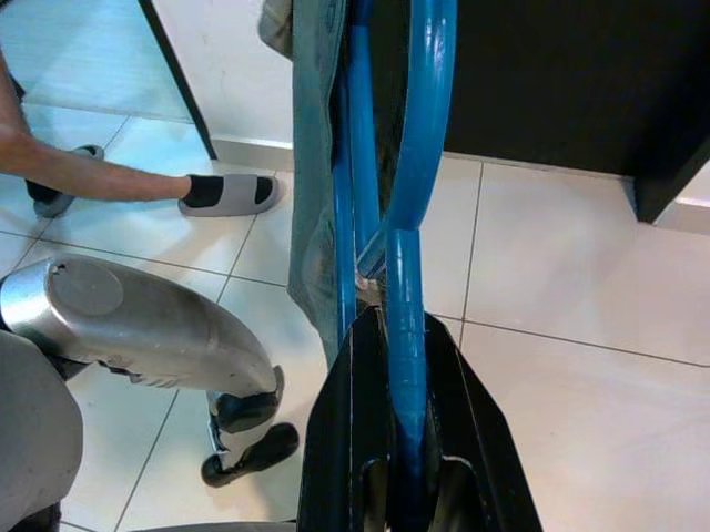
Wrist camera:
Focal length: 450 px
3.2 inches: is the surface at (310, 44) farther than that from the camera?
Yes
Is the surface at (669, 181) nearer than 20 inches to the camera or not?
No
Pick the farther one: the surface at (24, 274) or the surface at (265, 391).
surface at (265, 391)
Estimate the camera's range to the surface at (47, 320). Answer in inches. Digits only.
12.5
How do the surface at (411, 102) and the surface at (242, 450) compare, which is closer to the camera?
surface at (411, 102)
